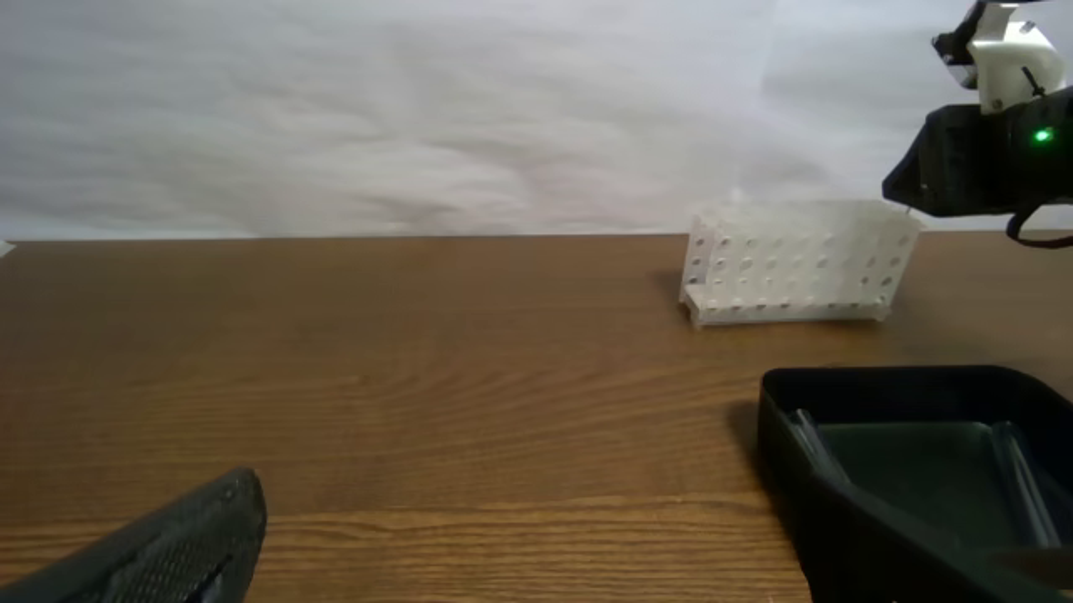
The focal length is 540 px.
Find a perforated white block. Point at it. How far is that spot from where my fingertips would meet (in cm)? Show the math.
Where the fingertips would meet: pixel (527, 503), depth ≈ 9.7 cm
Perforated white block: pixel (792, 260), depth ≈ 45.1 cm
Ahead = object depth - fingertip depth = 45.1 - 9.7 = 35.4 cm
Right of the fingertips ≈ 22.1 cm
Down from the fingertips ≈ -7.2 cm
Distance = √(ahead² + right² + down²) = √(35.4² + 22.1² + (-7.2)²) = 42.3 cm
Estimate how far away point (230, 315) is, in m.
0.474
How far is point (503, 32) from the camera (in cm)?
52.8
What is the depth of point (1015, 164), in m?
0.317
